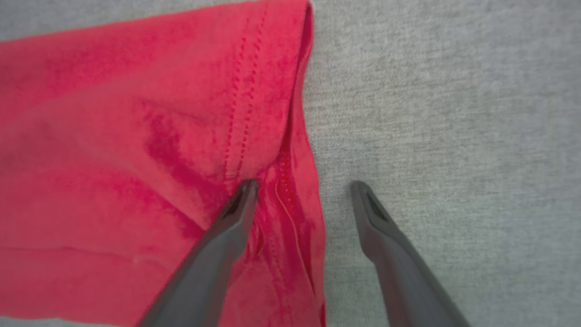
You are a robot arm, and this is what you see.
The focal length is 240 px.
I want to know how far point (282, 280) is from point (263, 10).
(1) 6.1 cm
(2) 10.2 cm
2
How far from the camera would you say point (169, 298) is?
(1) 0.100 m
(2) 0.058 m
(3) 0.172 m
2
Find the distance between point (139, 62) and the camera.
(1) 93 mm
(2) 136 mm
1
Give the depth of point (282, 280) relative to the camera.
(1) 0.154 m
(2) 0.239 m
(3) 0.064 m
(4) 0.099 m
4
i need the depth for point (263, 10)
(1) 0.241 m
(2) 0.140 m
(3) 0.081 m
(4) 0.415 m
3
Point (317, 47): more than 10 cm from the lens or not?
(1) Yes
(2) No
2
